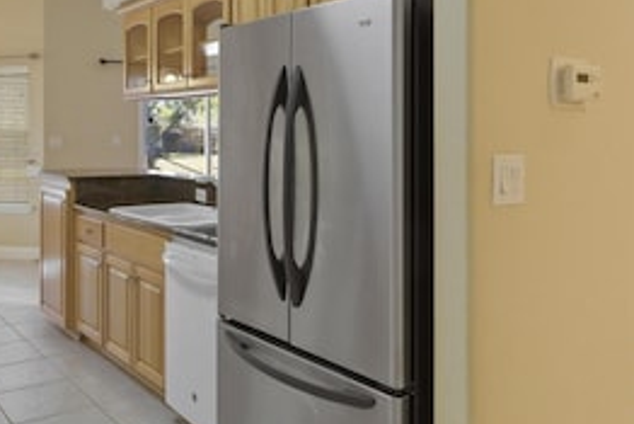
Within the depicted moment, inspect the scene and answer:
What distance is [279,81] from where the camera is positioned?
231 cm

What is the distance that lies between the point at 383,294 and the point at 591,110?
0.80 m

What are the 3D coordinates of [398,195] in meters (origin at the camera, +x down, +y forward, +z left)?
(-0.05, 1.95, -0.20)

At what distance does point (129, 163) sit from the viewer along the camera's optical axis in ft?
23.9

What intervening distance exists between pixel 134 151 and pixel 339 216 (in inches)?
217

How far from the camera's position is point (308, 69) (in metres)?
2.19

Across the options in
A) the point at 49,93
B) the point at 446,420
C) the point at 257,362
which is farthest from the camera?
the point at 49,93

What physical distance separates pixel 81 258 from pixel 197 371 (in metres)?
1.64

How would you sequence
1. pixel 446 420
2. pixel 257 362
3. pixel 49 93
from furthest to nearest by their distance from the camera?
pixel 49 93, pixel 257 362, pixel 446 420

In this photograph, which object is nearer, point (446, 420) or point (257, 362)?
point (446, 420)

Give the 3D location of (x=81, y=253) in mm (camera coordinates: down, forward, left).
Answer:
(242, 4412, 1450)

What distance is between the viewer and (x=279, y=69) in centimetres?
230

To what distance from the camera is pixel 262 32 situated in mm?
2380

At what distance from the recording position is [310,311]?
2.26m

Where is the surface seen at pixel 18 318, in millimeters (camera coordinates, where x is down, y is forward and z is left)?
(741, 5123, 2125)

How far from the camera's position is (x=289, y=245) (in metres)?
2.31

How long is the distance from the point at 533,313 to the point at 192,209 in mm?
2713

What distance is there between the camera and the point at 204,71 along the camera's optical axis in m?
3.85

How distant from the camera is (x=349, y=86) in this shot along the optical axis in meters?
2.05

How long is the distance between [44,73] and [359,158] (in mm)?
5491

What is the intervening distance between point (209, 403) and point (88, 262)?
1.60 metres

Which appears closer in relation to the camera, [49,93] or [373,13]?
[373,13]

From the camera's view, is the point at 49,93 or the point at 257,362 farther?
the point at 49,93
